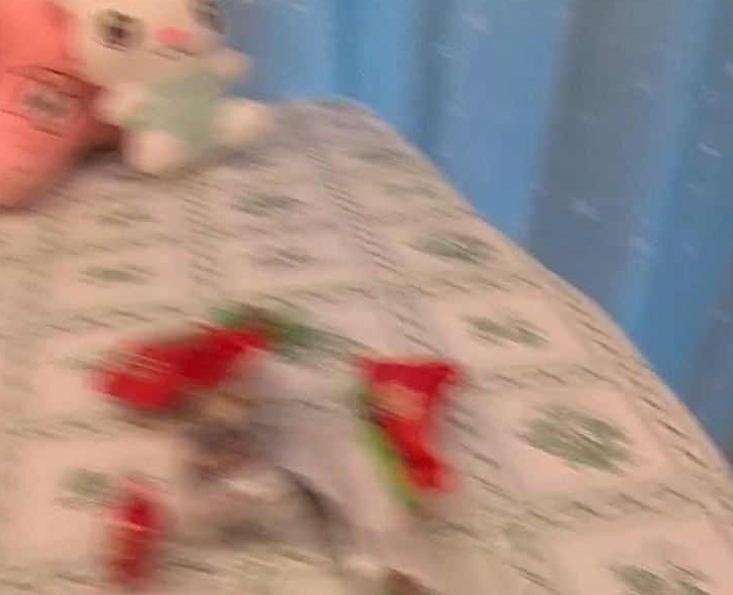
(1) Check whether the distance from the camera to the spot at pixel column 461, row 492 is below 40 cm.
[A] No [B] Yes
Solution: B
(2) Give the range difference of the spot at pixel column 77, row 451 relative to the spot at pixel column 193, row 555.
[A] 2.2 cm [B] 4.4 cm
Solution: B
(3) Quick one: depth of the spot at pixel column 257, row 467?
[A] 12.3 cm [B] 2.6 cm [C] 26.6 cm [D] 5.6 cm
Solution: C
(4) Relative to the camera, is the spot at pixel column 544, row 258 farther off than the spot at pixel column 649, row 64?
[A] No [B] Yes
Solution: B
